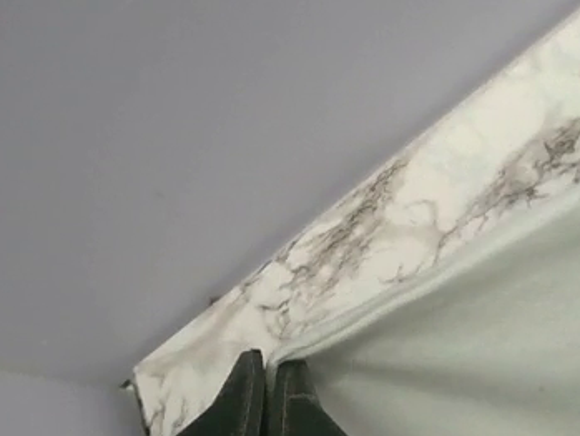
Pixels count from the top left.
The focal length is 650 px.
Of the surface at (93, 82) and the surface at (383, 62), the one farther from the camera is the surface at (383, 62).
Relative to the camera, the surface at (150, 72) sits at a depth of 15.3 inches.
Straight-line distance, the surface at (93, 82) to the surface at (32, 49): 1.5 inches.
Of the surface at (9, 228) and the surface at (148, 313), the shallower in depth is the surface at (9, 228).
The surface at (32, 49) appears at a camera distance of 13.8 inches.
